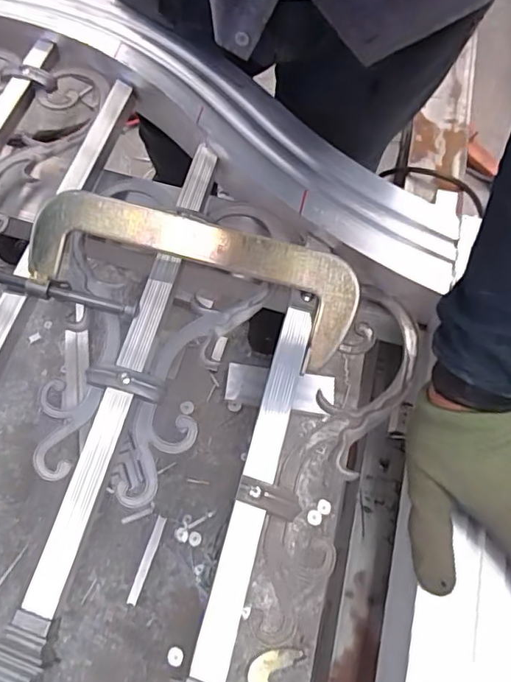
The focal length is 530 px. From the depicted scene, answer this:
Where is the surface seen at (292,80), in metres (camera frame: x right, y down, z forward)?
(0.041, -0.309, 0.612)

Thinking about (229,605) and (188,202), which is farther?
(188,202)

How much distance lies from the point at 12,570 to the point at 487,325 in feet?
3.017

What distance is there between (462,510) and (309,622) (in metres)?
0.634

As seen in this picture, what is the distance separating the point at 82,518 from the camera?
0.427m

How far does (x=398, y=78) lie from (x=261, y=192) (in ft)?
0.590

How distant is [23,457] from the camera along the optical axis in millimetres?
1020

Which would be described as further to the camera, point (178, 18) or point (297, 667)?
point (297, 667)

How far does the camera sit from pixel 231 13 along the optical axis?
0.496 metres

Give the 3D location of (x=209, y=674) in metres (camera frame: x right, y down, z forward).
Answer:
(-0.036, 0.233, 0.394)

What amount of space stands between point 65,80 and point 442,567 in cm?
64.3

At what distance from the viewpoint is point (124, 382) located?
1.534 ft

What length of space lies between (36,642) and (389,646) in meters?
0.262

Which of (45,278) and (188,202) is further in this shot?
(188,202)

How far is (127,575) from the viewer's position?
3.146 feet

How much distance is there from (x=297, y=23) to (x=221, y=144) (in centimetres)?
13.8

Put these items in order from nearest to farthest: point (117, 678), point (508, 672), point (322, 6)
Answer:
point (508, 672)
point (322, 6)
point (117, 678)

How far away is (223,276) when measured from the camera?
46.57 inches

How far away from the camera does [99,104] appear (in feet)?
2.030

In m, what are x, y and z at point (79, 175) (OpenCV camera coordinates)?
(-0.199, -0.186, 0.558)

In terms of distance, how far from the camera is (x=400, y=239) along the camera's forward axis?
1.748 ft

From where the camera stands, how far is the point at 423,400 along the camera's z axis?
0.431 metres

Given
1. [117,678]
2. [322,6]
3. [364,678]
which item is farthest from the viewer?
[117,678]
